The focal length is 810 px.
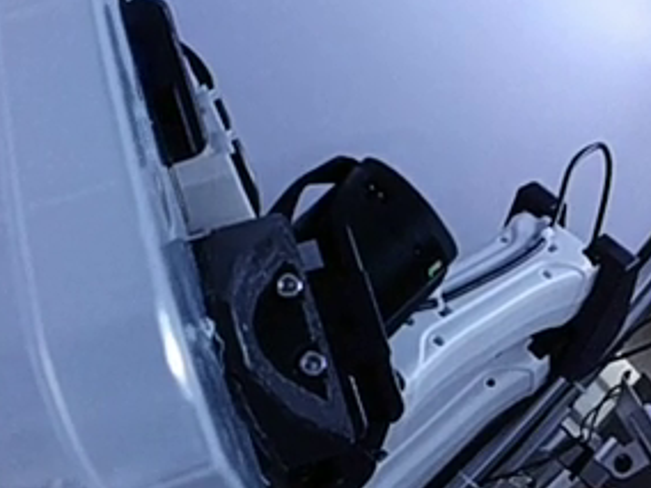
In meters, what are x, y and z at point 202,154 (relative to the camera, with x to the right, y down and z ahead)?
(-0.037, -0.027, 0.242)

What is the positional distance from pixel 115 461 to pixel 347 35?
0.621 metres

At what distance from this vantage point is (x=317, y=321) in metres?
0.215

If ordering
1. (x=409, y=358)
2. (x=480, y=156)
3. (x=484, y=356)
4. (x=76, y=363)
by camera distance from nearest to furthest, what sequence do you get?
1. (x=76, y=363)
2. (x=409, y=358)
3. (x=484, y=356)
4. (x=480, y=156)

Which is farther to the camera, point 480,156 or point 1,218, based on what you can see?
point 480,156

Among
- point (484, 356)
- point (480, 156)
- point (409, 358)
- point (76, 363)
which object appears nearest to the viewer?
point (76, 363)

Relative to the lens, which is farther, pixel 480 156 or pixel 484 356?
pixel 480 156

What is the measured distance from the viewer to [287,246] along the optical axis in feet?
0.688

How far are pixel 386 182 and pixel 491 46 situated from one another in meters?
0.413

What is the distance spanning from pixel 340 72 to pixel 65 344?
0.615 metres

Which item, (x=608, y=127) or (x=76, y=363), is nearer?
(x=76, y=363)

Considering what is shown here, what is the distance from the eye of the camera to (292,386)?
0.193 meters

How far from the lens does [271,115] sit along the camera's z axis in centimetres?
65.5

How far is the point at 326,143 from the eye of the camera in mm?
675

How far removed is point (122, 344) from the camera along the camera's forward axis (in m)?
0.066

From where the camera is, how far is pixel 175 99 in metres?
0.222

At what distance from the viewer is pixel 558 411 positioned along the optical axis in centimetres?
78.8

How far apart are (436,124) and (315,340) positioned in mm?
515

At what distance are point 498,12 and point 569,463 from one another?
1.600 feet

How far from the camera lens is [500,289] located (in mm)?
439

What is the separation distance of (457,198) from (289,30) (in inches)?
8.45

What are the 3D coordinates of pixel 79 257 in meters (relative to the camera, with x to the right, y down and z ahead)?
(-0.021, 0.001, 0.069)

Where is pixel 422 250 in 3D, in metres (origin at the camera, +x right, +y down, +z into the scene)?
(0.040, 0.003, 0.334)
